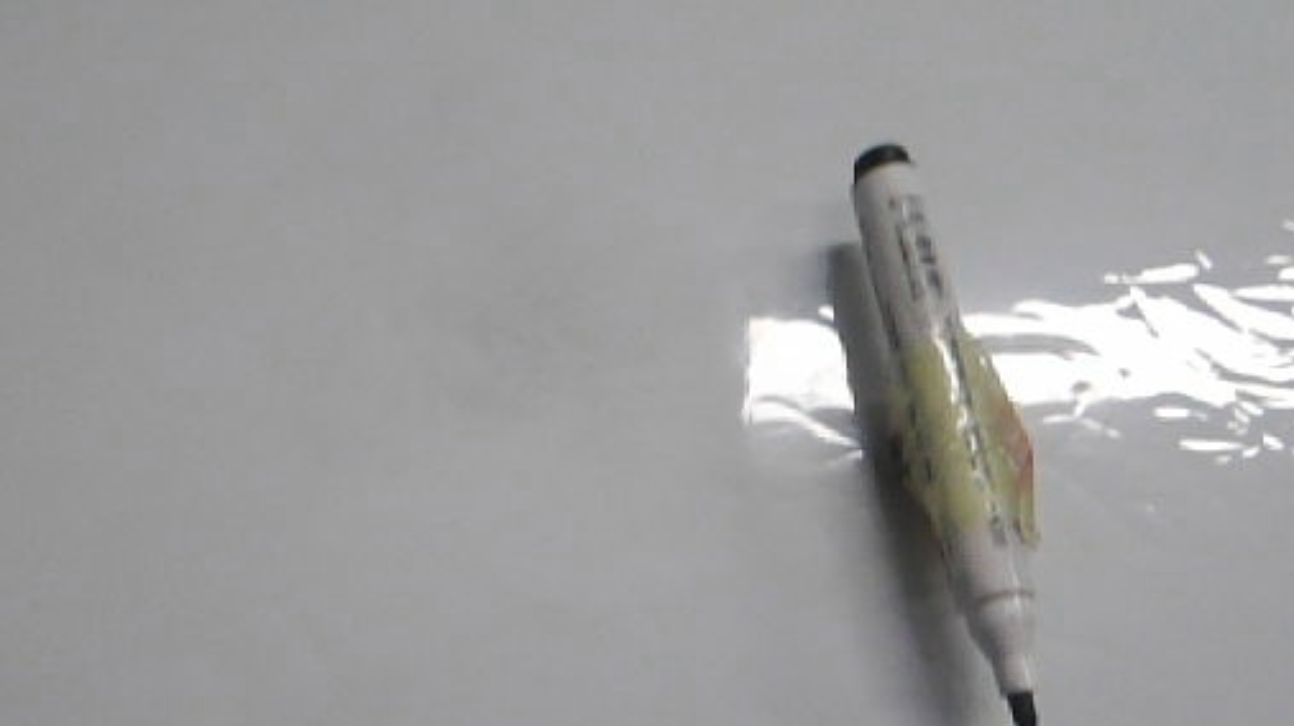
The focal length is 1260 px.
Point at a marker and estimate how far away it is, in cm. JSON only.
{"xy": [960, 433], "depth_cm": 25.4}
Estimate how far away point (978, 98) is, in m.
0.314
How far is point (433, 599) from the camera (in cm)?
26.6
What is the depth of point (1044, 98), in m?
0.314
